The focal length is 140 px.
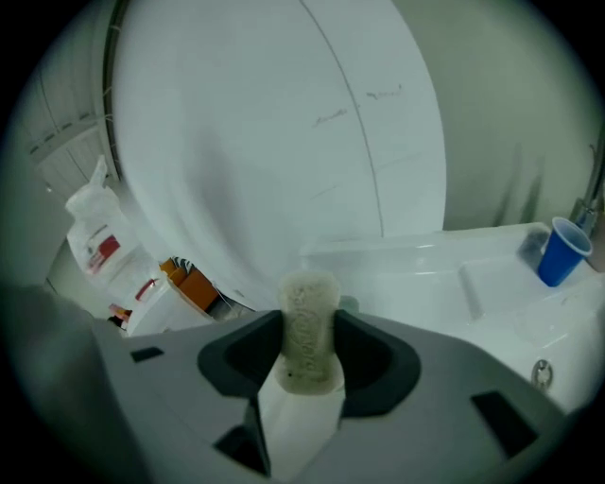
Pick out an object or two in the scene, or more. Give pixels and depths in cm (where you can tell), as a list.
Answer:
- soap (309, 318): 10.4 cm
- blue cup (561, 250)

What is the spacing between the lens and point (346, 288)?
214 millimetres

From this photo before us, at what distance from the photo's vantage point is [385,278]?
19.8 centimetres

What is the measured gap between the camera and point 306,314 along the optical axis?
105 mm

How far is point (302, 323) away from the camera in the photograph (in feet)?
0.339

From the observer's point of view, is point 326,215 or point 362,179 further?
point 326,215

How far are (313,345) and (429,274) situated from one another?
0.625ft

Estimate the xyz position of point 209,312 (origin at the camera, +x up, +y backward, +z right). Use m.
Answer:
(-0.816, -1.332, -1.066)

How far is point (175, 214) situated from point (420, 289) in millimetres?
1034

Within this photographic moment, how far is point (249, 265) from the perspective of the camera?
1.780ft

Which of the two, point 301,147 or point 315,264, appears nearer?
point 301,147

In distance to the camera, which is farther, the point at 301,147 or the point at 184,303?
the point at 184,303

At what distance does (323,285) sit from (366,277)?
0.133m

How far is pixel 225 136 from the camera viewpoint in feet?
0.746

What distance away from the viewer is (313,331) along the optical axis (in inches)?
4.00

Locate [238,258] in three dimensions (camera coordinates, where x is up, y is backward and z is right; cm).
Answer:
(-7.6, -55.1, -26.8)

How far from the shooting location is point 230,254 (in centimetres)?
57.2

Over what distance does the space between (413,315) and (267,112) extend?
0.355 metres
